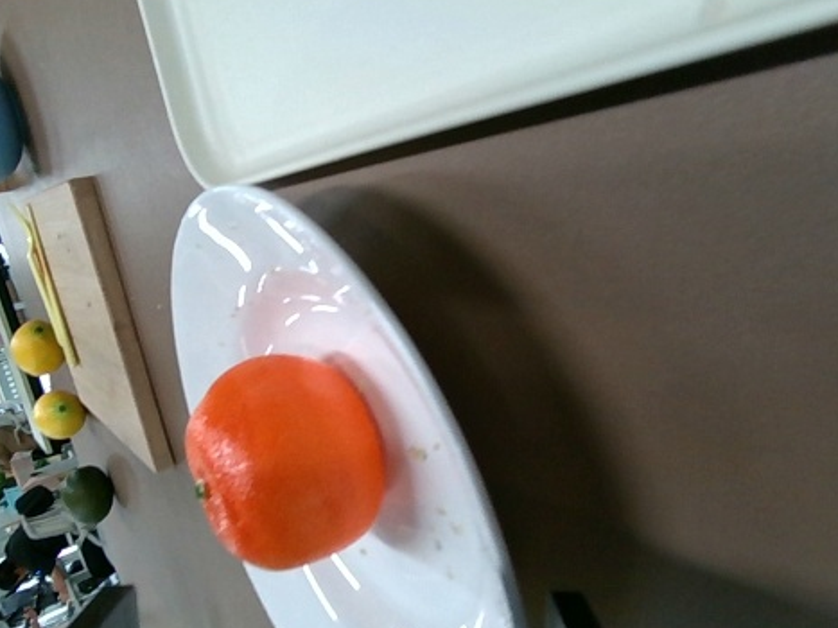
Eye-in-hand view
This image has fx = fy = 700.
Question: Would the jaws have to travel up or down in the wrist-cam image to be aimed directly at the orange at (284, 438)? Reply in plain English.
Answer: In the gripper's camera frame, the direction toward the orange at (284, 438) is up.

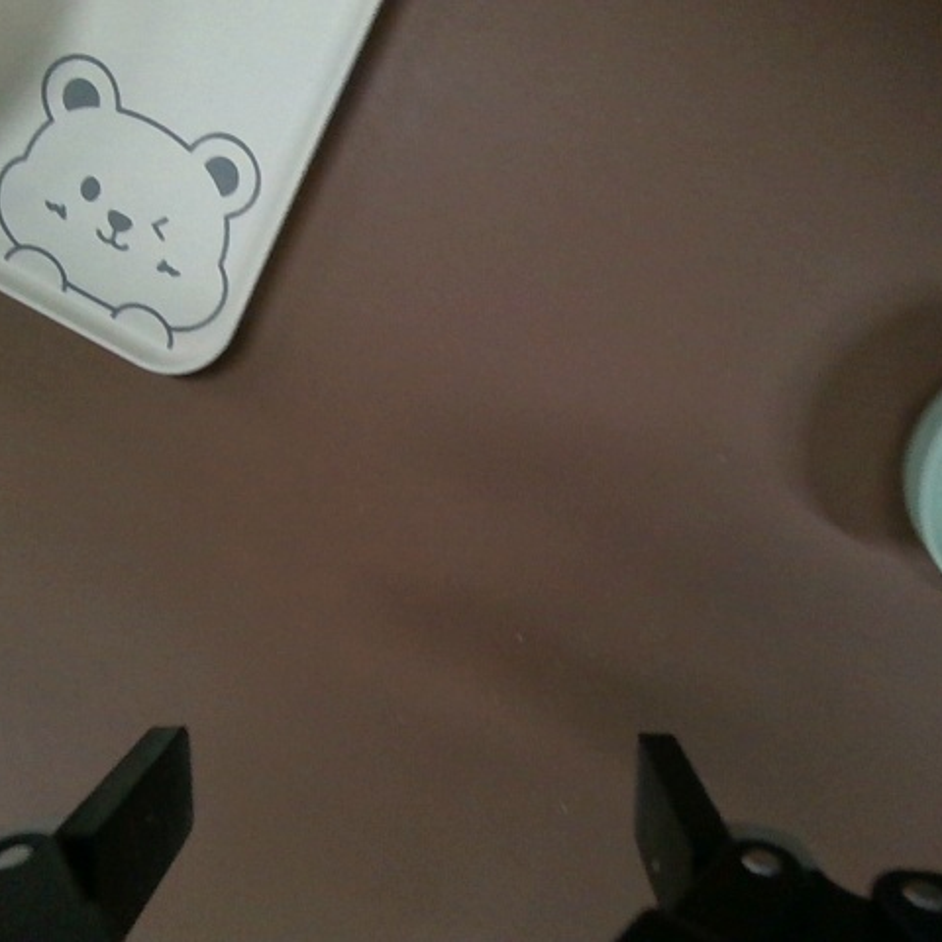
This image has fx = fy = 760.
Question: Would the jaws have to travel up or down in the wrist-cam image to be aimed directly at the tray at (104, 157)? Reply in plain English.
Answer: In the gripper's camera frame, the direction toward the tray at (104, 157) is up.

